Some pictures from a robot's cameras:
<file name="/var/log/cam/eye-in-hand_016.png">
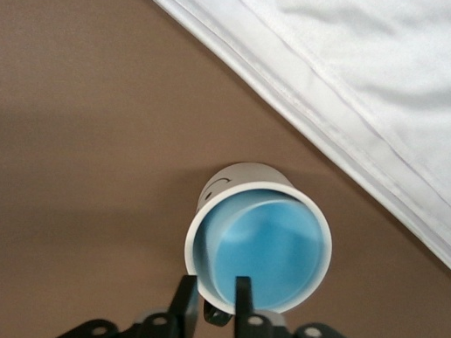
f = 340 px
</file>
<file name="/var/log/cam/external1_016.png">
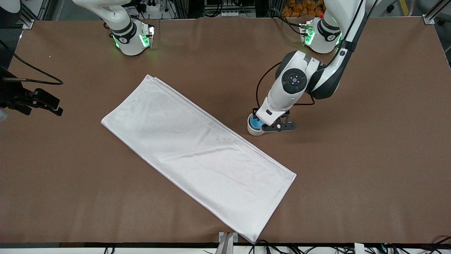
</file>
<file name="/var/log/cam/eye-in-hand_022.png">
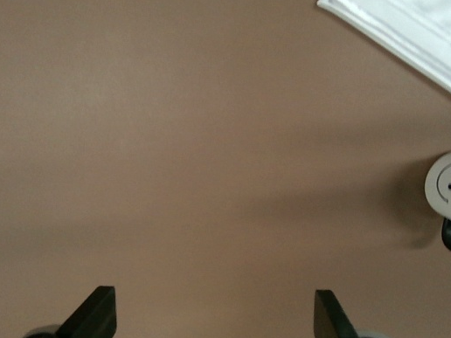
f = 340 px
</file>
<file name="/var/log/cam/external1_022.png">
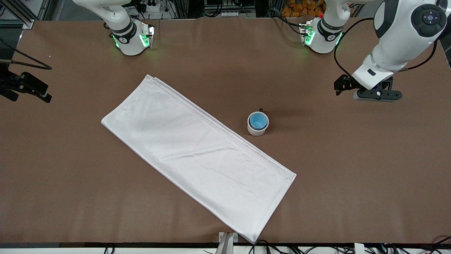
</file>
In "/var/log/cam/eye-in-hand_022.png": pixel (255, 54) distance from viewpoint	43.4 centimetres
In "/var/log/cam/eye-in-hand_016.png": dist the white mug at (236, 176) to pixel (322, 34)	13.3 centimetres
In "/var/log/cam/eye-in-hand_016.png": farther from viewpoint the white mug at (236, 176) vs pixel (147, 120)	pixel (147, 120)
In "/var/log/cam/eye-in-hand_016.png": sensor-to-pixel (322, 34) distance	26.5 centimetres
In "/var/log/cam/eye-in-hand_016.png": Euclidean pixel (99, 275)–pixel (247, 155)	16.7 centimetres
